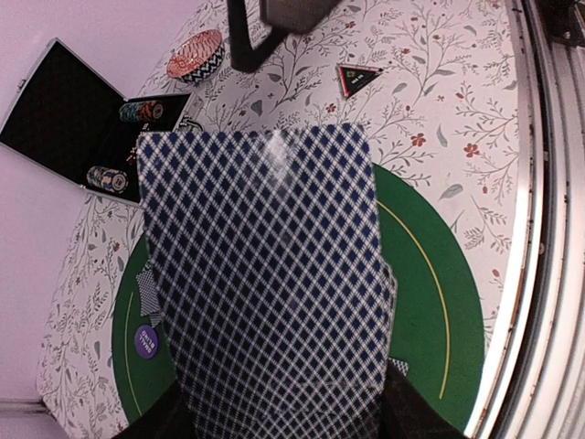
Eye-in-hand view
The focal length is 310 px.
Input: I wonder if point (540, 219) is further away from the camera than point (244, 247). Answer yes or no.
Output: yes
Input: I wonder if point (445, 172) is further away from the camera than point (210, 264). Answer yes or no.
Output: yes
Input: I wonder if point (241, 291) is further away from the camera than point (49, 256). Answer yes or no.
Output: no
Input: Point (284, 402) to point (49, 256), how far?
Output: Point (49, 256) lies at a distance from point (284, 402) of about 63.6 cm.
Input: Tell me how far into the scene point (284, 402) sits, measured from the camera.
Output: Measured from the camera, point (284, 402) is 7.3 cm away.
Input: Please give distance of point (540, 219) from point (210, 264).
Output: A string stretched from point (540, 219) to point (210, 264) would measure 33.7 cm.
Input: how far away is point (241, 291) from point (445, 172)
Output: The real-world distance between point (445, 172) and point (241, 291) is approximately 30.1 cm.
